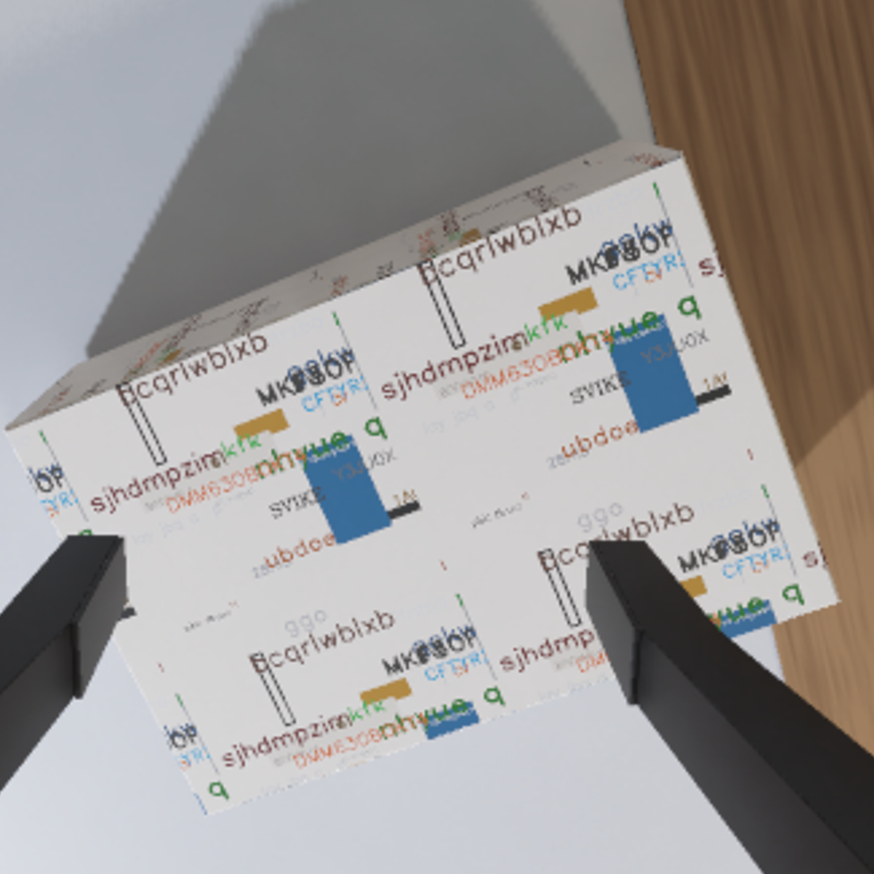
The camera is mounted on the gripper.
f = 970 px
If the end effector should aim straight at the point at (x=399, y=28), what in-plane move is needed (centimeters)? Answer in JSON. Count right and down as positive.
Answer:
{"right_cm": 1.0, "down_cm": -8.1}
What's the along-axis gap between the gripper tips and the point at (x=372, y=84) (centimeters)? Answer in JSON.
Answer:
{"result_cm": 13.5}
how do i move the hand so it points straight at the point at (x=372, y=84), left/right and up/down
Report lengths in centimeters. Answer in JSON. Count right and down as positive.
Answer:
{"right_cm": 0.4, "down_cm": -6.7}
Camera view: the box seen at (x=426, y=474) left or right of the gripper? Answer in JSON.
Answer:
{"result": "right"}
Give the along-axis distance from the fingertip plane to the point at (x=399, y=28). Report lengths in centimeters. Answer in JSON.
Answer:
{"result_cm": 13.5}
